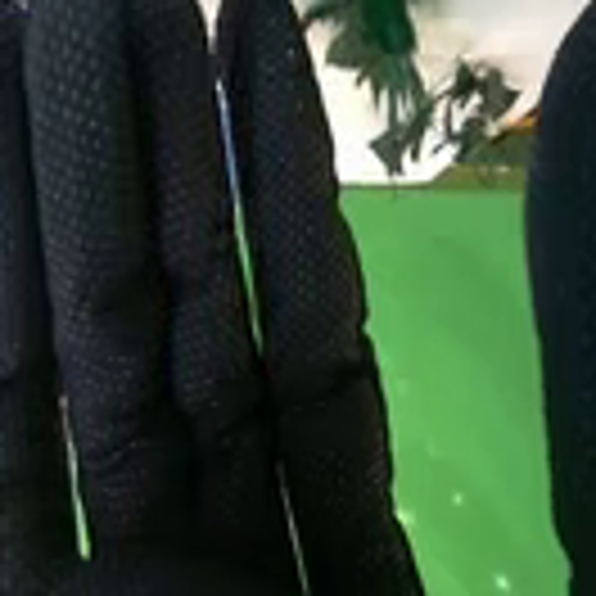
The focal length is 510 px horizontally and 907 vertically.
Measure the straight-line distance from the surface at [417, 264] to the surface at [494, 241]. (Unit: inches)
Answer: 7.2 inches
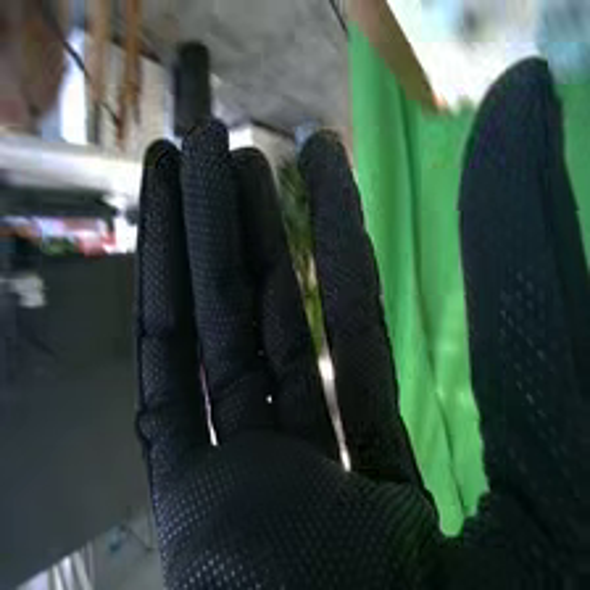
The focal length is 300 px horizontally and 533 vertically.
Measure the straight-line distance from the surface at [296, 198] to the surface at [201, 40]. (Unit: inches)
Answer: 51.2 inches
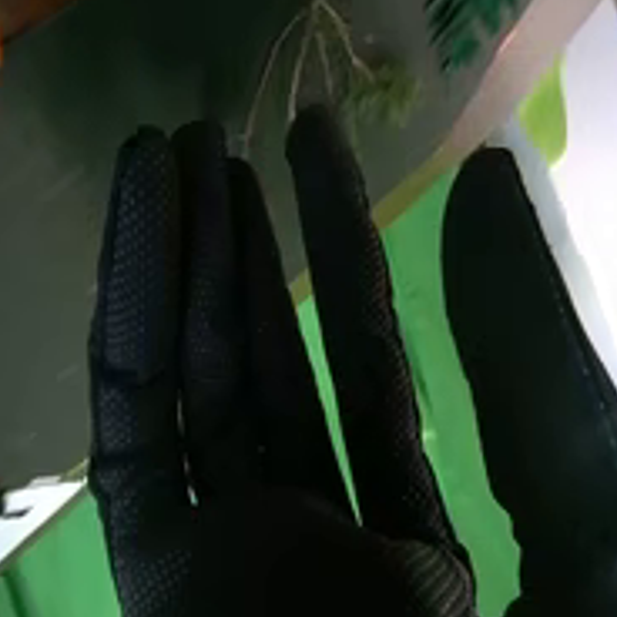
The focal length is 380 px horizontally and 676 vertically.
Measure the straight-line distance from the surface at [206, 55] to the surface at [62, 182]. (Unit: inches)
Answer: 2.0 inches
